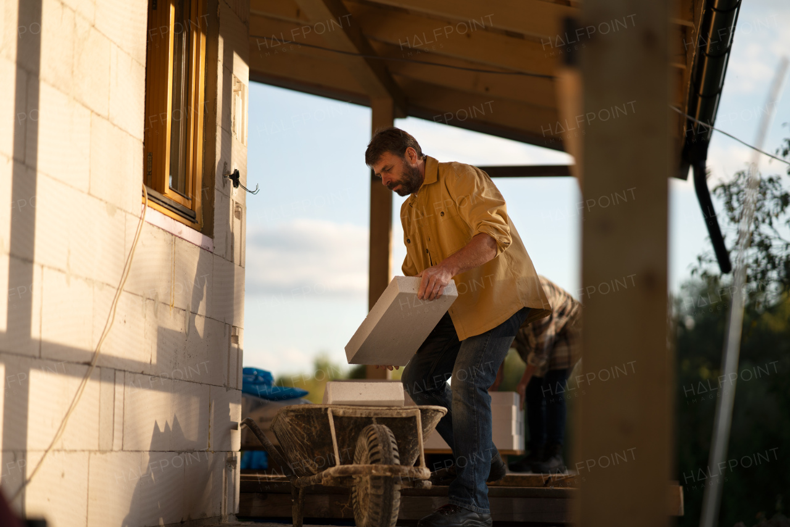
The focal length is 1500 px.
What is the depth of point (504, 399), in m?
11.703
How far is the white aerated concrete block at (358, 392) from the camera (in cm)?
644.1
